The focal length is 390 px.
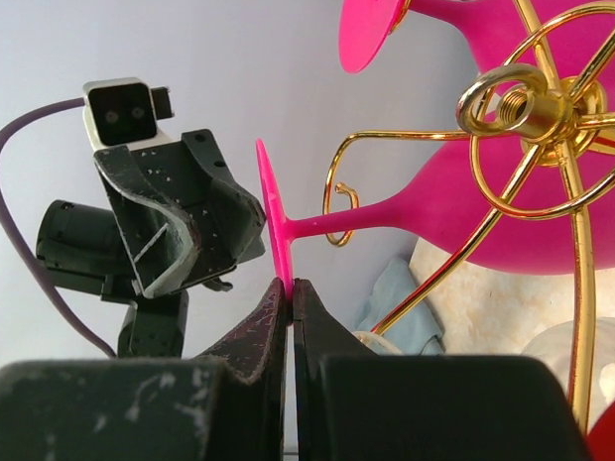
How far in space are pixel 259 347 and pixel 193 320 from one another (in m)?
0.746

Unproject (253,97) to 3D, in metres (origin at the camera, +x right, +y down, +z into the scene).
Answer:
(-0.089, -0.219, 0.639)

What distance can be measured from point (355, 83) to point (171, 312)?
50.1 centimetres

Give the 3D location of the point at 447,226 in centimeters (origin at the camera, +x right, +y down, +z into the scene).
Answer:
(5.4, -0.2, 14.9)

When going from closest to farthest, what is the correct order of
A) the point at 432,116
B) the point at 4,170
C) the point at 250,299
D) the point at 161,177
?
the point at 161,177 → the point at 4,170 → the point at 432,116 → the point at 250,299

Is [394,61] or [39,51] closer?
[39,51]

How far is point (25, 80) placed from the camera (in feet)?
1.838

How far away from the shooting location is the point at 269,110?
0.652 meters

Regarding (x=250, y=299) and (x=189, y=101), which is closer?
(x=189, y=101)

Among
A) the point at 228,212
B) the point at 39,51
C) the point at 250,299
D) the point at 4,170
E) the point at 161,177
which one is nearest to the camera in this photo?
the point at 228,212

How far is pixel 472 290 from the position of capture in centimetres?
57.1

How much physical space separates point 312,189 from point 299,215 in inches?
2.19

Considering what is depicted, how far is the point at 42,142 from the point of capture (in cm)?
59.4

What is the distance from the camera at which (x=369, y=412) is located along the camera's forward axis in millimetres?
31

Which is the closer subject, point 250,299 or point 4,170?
point 4,170

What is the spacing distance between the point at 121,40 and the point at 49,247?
0.407m

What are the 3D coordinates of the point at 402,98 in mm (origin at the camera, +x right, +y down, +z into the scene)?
(168, -235, 691)

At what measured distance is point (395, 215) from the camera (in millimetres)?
155

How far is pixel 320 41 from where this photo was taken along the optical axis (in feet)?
2.061

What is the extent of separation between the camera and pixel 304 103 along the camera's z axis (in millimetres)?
660

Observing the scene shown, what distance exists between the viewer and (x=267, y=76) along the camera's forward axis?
631 millimetres

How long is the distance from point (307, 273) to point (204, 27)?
0.470 metres

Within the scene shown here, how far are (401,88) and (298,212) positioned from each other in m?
0.287
